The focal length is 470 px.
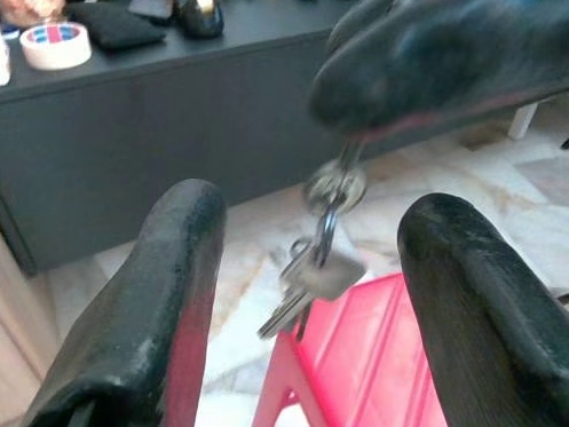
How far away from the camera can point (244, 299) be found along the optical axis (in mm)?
1057

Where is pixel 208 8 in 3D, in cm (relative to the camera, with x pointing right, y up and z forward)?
(-12.1, 33.2, 73.5)

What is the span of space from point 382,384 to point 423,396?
3.8 centimetres

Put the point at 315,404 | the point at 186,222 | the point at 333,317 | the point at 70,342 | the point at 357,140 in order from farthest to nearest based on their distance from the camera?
the point at 333,317 > the point at 315,404 > the point at 357,140 > the point at 186,222 > the point at 70,342

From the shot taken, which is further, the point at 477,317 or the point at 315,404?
the point at 315,404

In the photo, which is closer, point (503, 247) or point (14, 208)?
point (503, 247)

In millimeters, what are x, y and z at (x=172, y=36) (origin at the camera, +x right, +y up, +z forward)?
(-186, 297, 763)

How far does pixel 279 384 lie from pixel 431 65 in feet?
1.757

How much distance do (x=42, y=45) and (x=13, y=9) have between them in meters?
0.175

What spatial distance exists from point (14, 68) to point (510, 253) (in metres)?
0.736

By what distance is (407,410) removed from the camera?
43.2 cm

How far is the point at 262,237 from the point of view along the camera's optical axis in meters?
1.204

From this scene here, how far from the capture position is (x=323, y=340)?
486 millimetres

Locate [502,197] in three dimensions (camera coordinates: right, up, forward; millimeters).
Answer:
(631, 48, 1344)

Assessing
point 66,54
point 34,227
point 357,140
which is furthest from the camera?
point 34,227

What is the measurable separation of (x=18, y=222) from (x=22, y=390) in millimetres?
264

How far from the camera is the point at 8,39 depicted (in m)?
0.715

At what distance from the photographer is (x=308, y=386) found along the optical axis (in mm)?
465

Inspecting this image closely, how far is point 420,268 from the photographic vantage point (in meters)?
0.093

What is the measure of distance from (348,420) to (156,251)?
0.406m

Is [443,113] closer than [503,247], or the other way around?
[503,247]

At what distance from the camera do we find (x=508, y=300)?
0.064 m

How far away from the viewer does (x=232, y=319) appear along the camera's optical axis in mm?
1017
